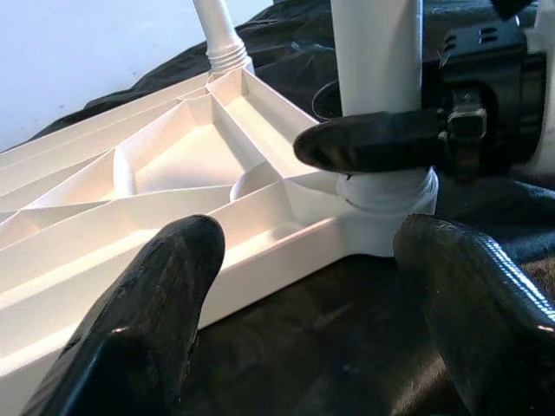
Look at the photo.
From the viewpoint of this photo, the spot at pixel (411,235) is 10 centimeters away.
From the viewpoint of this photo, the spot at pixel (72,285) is 20 centimeters away.
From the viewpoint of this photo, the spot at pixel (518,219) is 20 centimeters away.
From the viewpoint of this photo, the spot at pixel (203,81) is 44 centimeters away.
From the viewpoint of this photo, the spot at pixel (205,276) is 9 centimeters away.
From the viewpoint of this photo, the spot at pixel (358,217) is 20 centimeters away.
